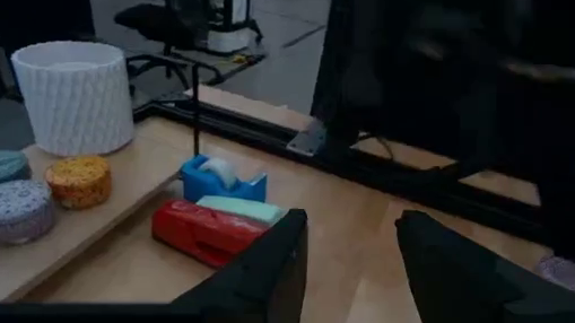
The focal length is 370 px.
The depth of the spot at pixel [10, 235] is 0.365 meters.
The depth of the spot at pixel [212, 197] is 0.471 meters.
The depth of the spot at pixel [358, 20] is 0.512 meters.
